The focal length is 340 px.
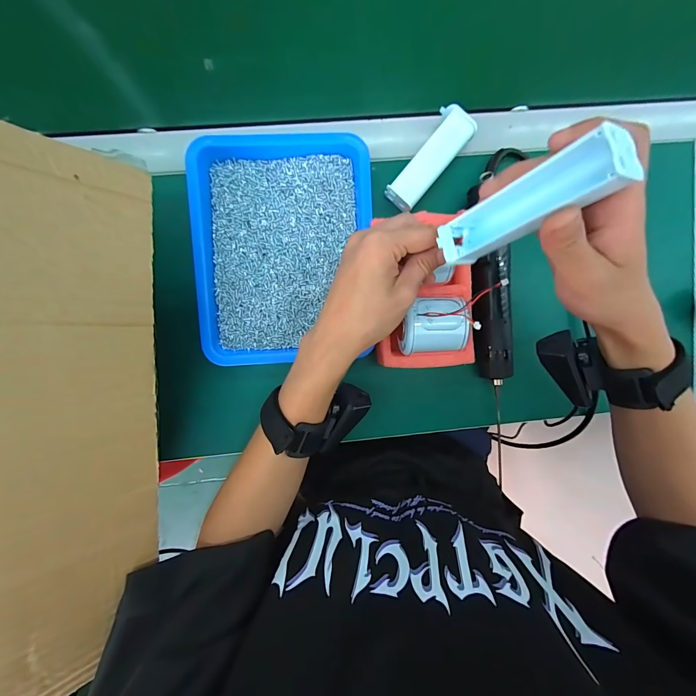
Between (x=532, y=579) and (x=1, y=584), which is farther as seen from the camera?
(x=532, y=579)

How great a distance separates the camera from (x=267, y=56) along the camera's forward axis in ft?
2.565

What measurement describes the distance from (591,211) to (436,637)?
0.916ft

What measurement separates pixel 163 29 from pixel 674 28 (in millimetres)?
1713

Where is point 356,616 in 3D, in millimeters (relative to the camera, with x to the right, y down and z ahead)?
(6, 190, 237)

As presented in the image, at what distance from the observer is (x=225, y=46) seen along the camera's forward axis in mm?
724

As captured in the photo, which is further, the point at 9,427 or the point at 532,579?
the point at 532,579

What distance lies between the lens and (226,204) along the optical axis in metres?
0.337

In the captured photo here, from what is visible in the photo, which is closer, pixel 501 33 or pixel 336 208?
pixel 336 208

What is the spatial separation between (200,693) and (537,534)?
0.638 m

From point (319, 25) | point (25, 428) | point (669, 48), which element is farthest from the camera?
point (669, 48)

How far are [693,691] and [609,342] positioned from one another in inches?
7.60

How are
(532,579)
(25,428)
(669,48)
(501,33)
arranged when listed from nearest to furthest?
(25,428) < (532,579) < (501,33) < (669,48)

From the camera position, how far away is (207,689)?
0.187 metres

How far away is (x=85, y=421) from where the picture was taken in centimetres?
23.9

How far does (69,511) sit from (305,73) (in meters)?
1.032

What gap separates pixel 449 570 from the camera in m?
0.264

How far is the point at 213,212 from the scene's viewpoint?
1.109 feet

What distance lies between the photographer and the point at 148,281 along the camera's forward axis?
252 millimetres

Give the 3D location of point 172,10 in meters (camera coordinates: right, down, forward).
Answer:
(-0.334, -0.643, 0.639)

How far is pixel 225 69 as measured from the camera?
0.749 meters

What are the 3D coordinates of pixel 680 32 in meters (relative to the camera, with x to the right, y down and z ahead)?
(1.198, -1.136, 1.208)

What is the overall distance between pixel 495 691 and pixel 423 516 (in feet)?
0.459
